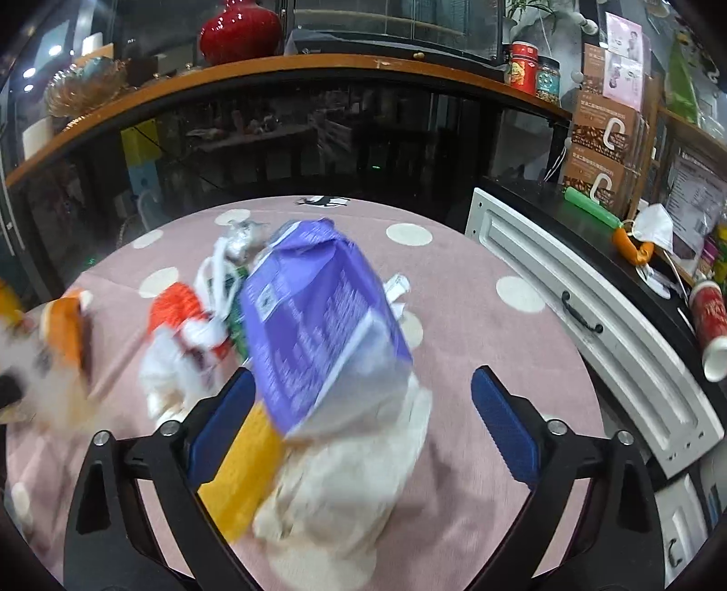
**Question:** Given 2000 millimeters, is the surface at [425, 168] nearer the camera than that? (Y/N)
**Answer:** Y

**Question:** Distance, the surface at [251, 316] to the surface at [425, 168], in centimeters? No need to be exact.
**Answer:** 132 centimeters

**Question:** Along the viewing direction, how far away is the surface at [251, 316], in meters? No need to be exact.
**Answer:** 0.17 meters

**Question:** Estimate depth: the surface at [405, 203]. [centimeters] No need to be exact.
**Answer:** 132 centimeters

